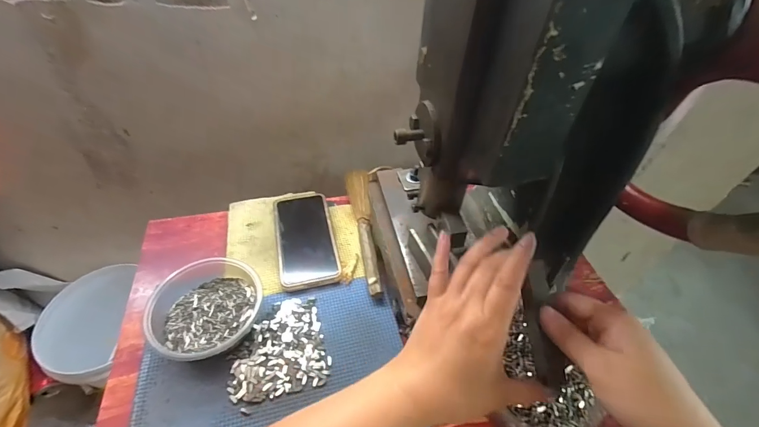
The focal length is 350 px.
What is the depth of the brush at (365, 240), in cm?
49.7
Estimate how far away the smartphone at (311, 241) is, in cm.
48.0
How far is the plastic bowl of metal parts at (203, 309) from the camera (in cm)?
39.0
